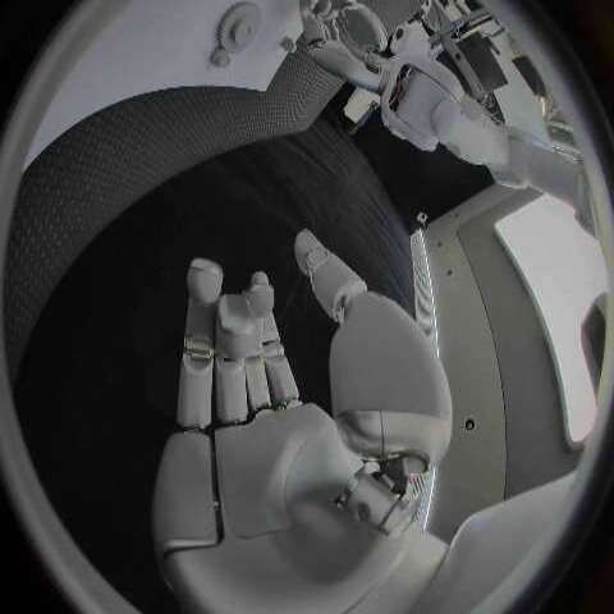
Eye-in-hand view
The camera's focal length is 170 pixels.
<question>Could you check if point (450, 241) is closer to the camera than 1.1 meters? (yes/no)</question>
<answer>no</answer>
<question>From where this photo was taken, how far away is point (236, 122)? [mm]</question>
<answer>265</answer>
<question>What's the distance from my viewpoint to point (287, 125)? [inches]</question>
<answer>17.9</answer>
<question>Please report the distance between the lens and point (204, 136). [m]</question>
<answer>0.225</answer>
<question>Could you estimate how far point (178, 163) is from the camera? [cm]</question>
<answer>21.9</answer>
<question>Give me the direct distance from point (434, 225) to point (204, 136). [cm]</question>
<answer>310.6</answer>
